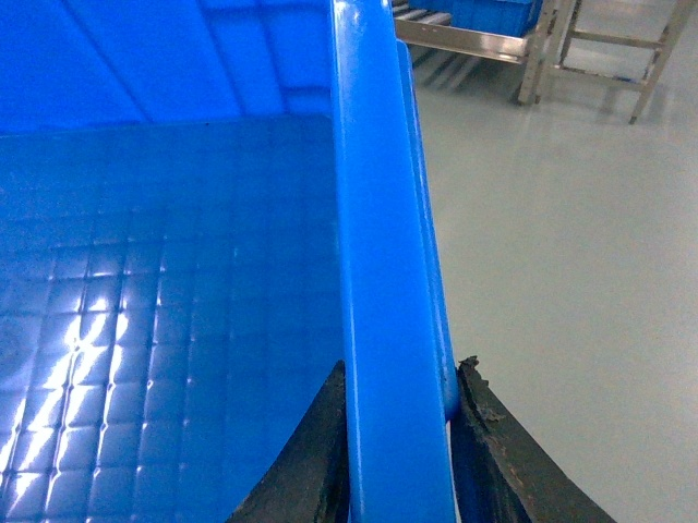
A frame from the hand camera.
**Can you tell me whether the surface at (96, 227) or the surface at (364, 382) is closer to the camera?**
The surface at (364, 382)

**The surface at (128, 352) vs the surface at (444, 374): how much deeper into the scene is the first?**
6.4 in

**Could you estimate how far the surface at (115, 210) is from the camera?**
10.6 in

**depth from camera for the surface at (145, 178)**
10.9 in

**How far back from the lens is the surface at (457, 418)?**
3.0 in

**How distant is the surface at (128, 352) from the surface at (115, 210)?**
3.6 in

